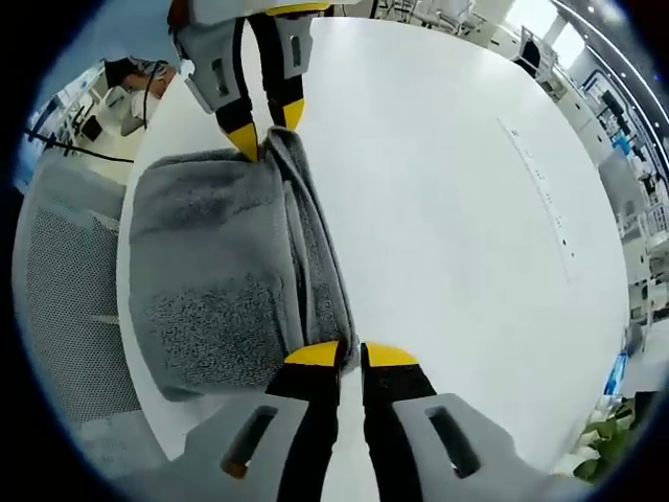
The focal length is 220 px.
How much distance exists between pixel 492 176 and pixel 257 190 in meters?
0.256

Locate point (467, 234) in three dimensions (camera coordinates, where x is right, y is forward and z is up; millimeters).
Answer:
(118, 187, 8)

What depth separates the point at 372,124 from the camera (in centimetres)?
21.3

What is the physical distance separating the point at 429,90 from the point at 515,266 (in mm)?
265

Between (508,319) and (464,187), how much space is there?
0.476ft

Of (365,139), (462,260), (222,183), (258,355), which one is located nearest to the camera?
(258,355)

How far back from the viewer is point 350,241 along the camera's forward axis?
0.571ft

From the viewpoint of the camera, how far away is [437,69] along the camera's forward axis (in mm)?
282

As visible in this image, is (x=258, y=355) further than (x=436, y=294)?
No

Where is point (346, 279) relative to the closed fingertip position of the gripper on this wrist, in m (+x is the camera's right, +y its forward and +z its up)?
(-0.009, 0.037, 0.028)

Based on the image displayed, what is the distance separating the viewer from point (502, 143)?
0.239m

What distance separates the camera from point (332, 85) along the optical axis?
23.0 centimetres

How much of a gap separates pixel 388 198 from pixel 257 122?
16.2 centimetres

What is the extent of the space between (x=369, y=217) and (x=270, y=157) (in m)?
0.096

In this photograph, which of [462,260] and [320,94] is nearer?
[462,260]

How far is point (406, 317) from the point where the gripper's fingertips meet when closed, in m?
0.050

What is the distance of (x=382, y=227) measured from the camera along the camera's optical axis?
180 millimetres

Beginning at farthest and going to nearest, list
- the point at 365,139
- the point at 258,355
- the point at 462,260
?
1. the point at 365,139
2. the point at 462,260
3. the point at 258,355

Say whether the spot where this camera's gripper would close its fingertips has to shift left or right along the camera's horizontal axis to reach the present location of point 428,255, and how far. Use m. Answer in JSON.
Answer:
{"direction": "right", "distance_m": 0.060}

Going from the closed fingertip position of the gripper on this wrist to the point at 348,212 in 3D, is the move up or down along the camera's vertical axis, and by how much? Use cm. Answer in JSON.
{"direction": "up", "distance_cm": 8.1}

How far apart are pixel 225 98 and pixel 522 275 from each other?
309 mm

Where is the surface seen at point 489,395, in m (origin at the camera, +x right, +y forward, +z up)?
(0.145, 0.144, -0.152)

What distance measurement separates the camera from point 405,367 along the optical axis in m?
0.080

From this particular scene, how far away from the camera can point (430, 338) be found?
0.518 ft

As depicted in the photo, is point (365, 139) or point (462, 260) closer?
point (462, 260)

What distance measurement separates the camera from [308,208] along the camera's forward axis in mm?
155

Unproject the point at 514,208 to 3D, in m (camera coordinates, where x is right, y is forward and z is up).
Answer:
(0.206, 0.206, 0.042)
